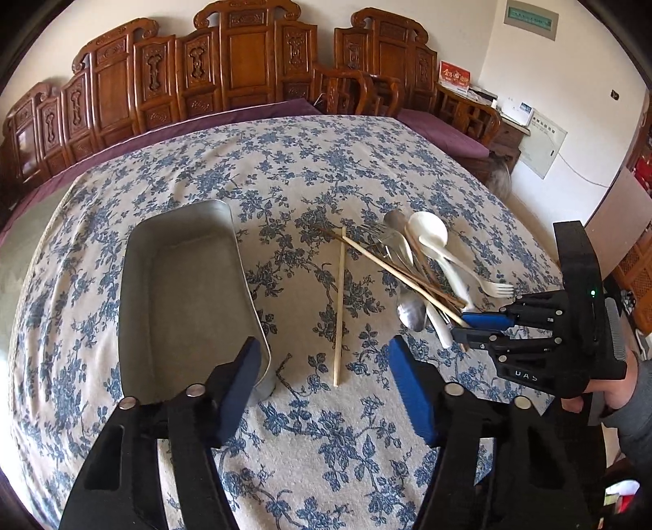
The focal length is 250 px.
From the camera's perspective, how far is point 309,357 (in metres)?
0.215

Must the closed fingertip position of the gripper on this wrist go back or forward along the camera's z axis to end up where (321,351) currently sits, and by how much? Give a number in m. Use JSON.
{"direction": "forward", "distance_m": 0.089}

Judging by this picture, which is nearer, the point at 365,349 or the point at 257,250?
the point at 365,349

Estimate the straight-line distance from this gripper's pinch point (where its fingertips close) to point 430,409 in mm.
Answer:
71

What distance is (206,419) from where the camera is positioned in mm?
63

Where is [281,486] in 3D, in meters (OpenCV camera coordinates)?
(-0.034, 0.164, 0.143)

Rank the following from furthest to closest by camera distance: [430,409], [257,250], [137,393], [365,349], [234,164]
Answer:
[234,164], [257,250], [365,349], [137,393], [430,409]

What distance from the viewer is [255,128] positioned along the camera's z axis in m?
0.514

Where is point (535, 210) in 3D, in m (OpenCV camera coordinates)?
(1.498, -0.477, 1.270)

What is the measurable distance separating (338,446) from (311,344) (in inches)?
3.73

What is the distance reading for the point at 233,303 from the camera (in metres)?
0.238

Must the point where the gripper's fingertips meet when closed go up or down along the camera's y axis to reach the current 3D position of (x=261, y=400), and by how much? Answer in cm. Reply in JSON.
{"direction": "down", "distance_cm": 6.7}

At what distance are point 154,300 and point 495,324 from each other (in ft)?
1.156

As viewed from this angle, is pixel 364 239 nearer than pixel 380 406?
No

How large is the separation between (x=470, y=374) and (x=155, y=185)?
542 millimetres

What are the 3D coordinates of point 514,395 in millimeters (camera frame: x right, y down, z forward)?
(211, 131, 197)

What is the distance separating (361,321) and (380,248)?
102 millimetres

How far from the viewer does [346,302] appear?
253 millimetres

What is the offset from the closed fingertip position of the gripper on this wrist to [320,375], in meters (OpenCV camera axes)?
(-0.004, 0.050, 0.075)

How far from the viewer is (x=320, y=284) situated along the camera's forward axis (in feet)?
0.863

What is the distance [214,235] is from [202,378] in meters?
0.170

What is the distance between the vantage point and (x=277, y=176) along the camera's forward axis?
1.252 feet

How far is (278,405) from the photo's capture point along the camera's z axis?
18.6 cm

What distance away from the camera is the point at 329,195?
36.0cm

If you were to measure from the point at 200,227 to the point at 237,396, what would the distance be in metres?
0.242

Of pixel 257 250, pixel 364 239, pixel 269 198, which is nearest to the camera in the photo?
pixel 257 250

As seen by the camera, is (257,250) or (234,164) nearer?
(257,250)
